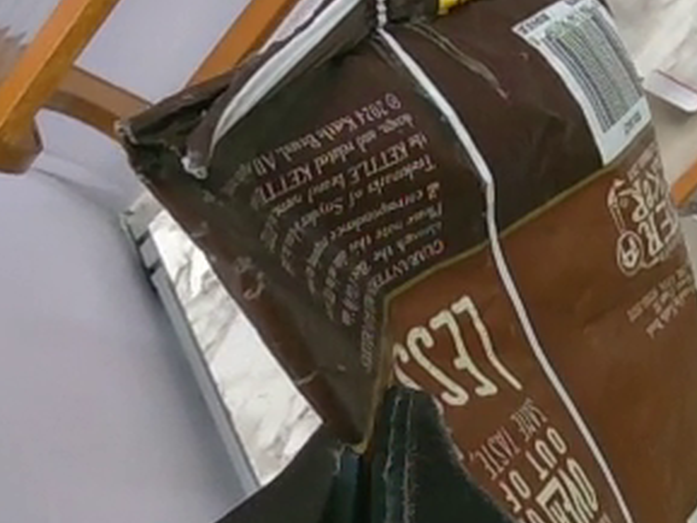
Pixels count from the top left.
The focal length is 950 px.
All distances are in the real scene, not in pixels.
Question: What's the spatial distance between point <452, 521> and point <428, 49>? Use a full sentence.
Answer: In the real scene, point <452, 521> and point <428, 49> are separated by 98 millimeters, point to point.

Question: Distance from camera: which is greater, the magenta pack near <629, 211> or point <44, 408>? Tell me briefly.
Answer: I don't see any magenta pack in this image.

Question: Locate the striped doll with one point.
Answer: I can't find the striped doll in this picture.

